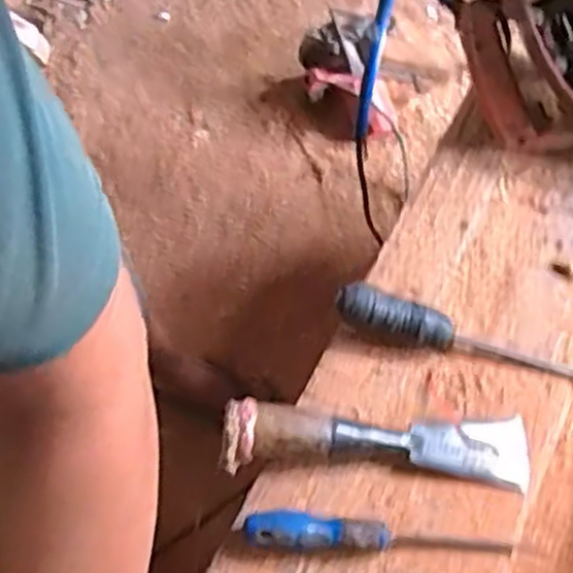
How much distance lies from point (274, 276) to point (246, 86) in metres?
0.438

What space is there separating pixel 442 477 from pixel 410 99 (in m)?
1.133

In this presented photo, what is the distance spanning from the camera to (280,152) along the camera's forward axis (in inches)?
61.74

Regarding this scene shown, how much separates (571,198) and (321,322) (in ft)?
2.342

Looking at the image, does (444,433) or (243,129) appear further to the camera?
(243,129)

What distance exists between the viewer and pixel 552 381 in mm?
664

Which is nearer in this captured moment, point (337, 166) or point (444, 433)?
point (444, 433)

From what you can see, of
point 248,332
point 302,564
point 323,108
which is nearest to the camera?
point 302,564

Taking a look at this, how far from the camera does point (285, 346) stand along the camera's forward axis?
4.579 feet

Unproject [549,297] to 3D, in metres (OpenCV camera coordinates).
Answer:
(0.230, 0.009, 0.693)

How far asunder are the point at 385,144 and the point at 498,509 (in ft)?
3.332

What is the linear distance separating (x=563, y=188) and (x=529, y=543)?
1.183 ft

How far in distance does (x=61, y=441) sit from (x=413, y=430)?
0.352m

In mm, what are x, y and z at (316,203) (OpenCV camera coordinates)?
(58, -157, 1518)

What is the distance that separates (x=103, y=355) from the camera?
335 mm

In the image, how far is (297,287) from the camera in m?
1.452

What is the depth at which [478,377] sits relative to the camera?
0.657 m

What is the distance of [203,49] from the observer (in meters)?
1.726

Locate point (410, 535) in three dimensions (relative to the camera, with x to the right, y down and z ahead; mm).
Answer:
(94, 188, 605)

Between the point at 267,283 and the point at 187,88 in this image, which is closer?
the point at 267,283

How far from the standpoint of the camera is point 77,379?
332mm

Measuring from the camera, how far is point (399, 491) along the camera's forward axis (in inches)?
24.45

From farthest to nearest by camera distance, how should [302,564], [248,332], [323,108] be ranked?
[323,108], [248,332], [302,564]
